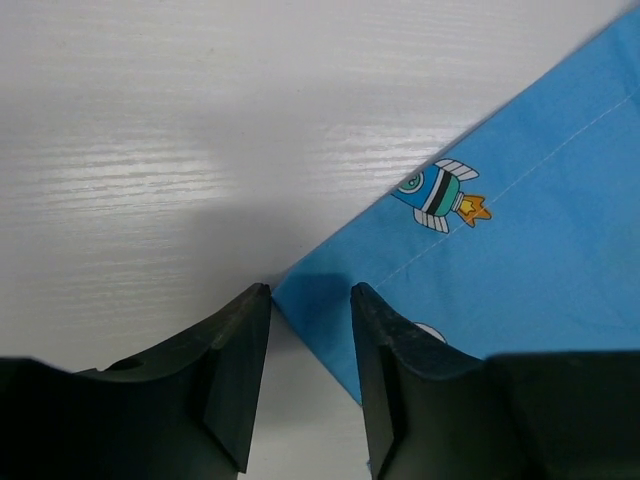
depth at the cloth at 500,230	15.2 cm.
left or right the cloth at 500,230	Right.
